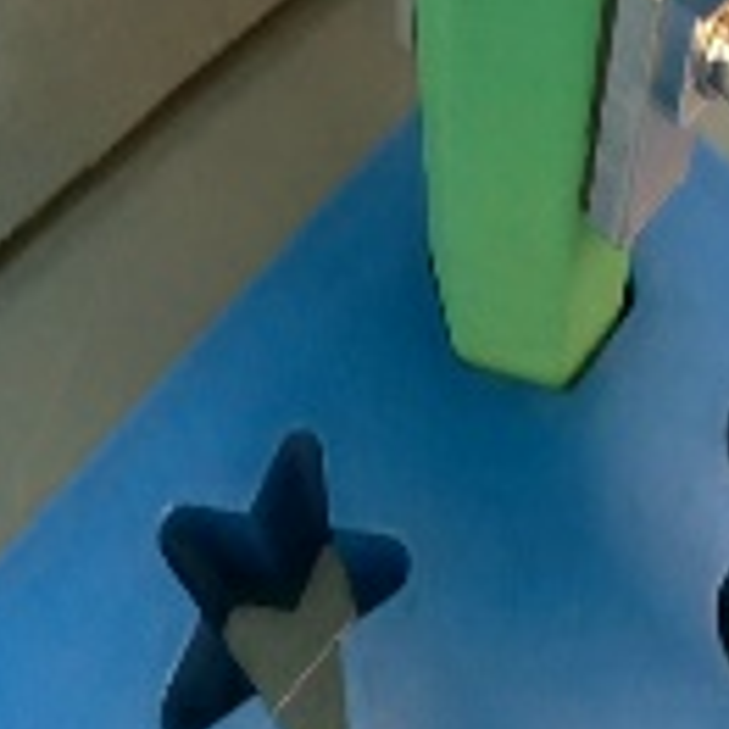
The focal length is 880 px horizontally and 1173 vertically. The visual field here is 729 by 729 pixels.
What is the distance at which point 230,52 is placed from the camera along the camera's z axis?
0.284m

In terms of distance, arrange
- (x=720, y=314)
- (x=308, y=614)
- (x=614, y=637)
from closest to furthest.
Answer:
(x=614, y=637), (x=720, y=314), (x=308, y=614)

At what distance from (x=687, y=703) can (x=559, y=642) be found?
23mm

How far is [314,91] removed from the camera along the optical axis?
0.902 feet

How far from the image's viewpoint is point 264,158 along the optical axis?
26.7cm

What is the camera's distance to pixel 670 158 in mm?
128

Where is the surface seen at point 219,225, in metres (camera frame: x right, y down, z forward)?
(-0.042, -0.031, 0.260)

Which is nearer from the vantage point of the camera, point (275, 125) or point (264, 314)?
point (264, 314)

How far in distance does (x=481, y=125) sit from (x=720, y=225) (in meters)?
0.079

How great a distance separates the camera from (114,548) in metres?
0.172

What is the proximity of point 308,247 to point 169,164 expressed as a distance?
9.5 cm

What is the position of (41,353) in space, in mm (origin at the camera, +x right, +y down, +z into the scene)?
(-87, -3, 251)

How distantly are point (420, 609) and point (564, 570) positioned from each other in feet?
0.089

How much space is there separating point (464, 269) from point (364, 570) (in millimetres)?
49

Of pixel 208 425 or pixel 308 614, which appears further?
pixel 308 614

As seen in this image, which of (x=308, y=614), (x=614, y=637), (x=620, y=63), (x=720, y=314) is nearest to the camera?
(x=620, y=63)

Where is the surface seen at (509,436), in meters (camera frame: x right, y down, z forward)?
(0.029, 0.011, 0.171)

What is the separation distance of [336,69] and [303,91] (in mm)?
12

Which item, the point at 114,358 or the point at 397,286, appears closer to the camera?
the point at 397,286

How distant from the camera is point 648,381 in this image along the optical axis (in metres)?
0.172

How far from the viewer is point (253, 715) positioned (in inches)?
6.21

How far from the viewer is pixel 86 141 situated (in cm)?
26.1

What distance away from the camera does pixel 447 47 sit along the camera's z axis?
125mm
